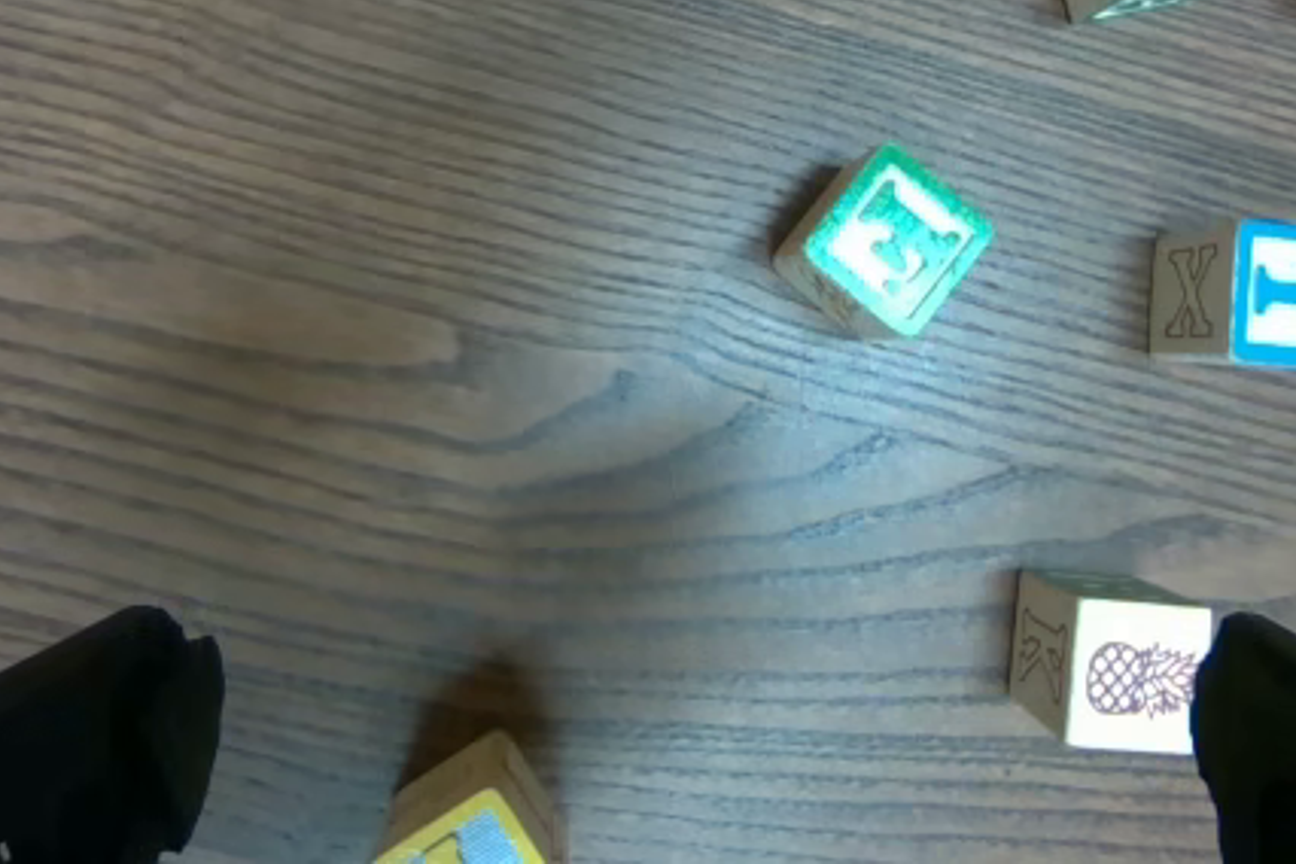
Query: With the gripper opened to 2cm, will the green-faced cube seen at (x=883, y=250) fit between the fingers? Write 1 for yes and 0 for no.
Result: 0
Query: distance camera the green-faced cube seen at (x=883, y=250)
Result: About 20.2cm.
Query: Any idea how far the blue-faced cube seen at (x=1254, y=281) is from the green-faced cube seen at (x=883, y=250)?
Result: About 8.1cm.
